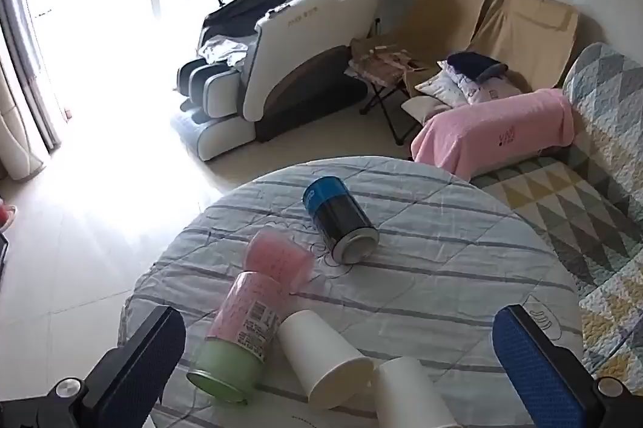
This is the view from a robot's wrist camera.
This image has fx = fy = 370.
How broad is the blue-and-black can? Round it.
The true width of the blue-and-black can is 6 cm.

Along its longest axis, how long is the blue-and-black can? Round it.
The length of the blue-and-black can is about 13 cm.

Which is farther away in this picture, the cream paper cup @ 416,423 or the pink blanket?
Measured from the camera, the farther of the cream paper cup @ 416,423 and the pink blanket is the pink blanket.

